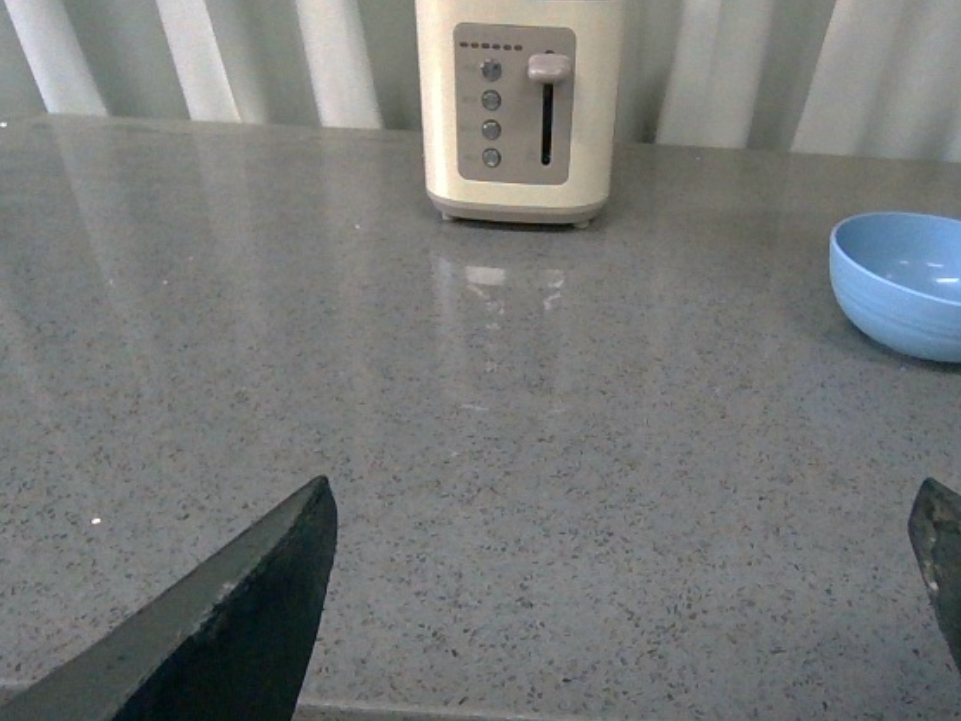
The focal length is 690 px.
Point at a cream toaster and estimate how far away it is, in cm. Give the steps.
Location: (521, 35)
Endpoints: (420, 84), (615, 94)
Size in pixels = sqrt((615 - 420)**2 + (94 - 84)**2) = 195 px
Actual size ~ 14.1 cm
Distance from the camera = focal length * actual size / size in pixels = 690 * 14.1 / 195 = 49.9 cm
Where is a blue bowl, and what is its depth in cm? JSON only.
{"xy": [920, 294], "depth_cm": 36.3}
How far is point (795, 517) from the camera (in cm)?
30.0
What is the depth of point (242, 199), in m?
0.604
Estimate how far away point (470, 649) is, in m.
0.241
